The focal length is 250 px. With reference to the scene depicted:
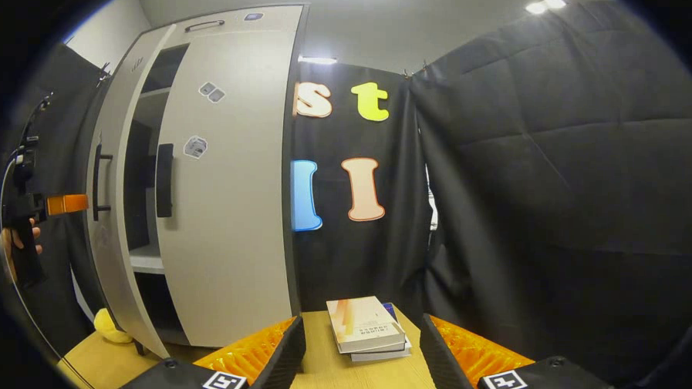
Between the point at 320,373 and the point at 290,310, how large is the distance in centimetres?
26.0

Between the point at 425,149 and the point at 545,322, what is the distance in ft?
3.172

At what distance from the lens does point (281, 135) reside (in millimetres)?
427

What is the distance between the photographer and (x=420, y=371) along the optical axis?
0.448 meters

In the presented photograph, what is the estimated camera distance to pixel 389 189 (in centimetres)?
109.5

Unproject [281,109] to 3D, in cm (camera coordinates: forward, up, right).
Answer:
(42.5, 18.1, -12.2)

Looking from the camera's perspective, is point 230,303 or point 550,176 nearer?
point 230,303

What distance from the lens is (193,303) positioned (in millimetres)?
386

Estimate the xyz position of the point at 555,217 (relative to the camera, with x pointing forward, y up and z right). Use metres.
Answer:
(0.489, -0.056, 0.572)

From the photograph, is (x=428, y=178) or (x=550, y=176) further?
(x=428, y=178)

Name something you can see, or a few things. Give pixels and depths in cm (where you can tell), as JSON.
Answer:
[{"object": "cabinet", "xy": [230, 187], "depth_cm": 39.6}, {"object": "stacked books", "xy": [366, 327], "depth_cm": 56.9}, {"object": "yellow toy", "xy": [110, 327]}]

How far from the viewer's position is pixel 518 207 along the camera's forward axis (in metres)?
0.618

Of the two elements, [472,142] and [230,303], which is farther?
[472,142]

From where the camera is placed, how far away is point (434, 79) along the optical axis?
1003 mm

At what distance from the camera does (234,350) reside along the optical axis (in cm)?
8.9

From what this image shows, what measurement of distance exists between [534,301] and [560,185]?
1.337ft

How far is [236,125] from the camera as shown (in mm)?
397

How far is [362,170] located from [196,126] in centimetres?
76.2
